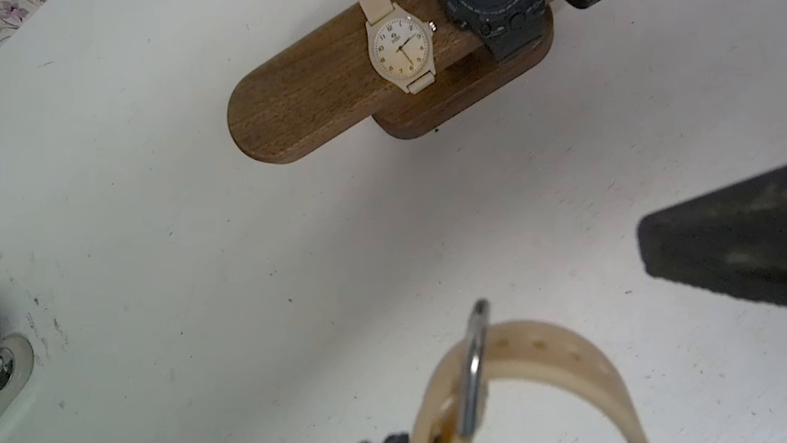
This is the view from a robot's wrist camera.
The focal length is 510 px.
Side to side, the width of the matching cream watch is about 0.033 metres.
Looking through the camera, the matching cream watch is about 0.251 metres away.
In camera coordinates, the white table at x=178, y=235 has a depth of 0.366 metres.
